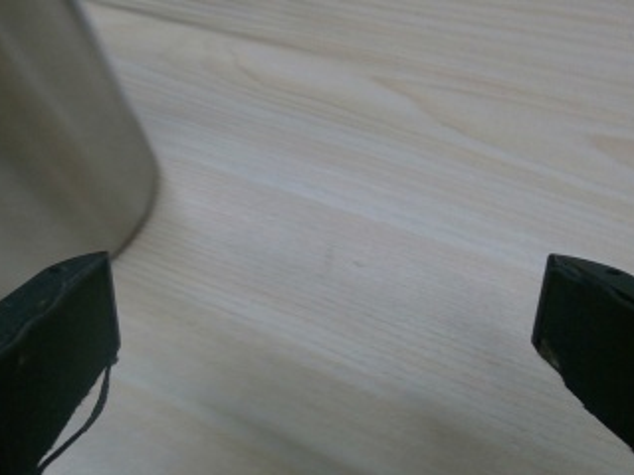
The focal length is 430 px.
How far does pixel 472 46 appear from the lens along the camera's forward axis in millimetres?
198

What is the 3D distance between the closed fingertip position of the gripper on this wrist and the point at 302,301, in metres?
0.031

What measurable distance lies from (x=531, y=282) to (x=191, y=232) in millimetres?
115

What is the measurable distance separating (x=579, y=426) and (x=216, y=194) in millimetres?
133

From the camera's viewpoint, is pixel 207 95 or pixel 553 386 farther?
pixel 207 95

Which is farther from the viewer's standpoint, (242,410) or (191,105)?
(191,105)

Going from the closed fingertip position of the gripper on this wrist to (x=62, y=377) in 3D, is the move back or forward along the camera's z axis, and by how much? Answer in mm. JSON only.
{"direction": "back", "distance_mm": 47}

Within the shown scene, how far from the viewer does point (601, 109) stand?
178 millimetres

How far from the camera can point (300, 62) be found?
0.195 meters

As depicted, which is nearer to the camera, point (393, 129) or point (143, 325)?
point (143, 325)

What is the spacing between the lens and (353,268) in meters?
0.144

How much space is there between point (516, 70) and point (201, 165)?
0.459 ft

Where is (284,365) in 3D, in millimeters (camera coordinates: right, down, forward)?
(-10, 39, 130)

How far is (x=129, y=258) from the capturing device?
14.7 cm

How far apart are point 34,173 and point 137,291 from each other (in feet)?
0.165

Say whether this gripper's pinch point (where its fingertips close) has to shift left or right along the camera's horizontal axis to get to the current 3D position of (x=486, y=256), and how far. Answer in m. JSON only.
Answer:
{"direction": "right", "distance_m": 0.055}

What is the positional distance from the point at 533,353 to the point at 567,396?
1.4cm

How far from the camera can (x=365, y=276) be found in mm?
143

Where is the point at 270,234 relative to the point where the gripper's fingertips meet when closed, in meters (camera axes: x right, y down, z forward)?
(-0.017, -0.007, 0.037)

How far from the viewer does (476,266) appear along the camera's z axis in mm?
146

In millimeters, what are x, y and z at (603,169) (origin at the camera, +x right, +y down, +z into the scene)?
(104, -25, 164)

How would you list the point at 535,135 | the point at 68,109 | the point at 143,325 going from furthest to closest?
the point at 535,135
the point at 143,325
the point at 68,109

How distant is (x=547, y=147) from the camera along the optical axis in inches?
6.66

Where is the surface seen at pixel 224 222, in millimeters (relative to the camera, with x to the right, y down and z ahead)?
(-33, -5, 153)

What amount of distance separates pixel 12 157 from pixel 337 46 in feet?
0.485

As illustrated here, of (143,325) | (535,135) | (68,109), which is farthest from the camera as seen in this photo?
(535,135)

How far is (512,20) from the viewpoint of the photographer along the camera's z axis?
20.6 centimetres
